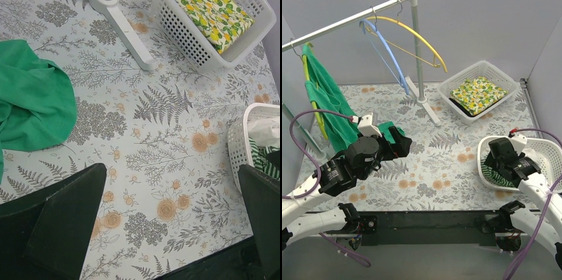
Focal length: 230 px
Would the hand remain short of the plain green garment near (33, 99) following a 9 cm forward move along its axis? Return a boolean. True
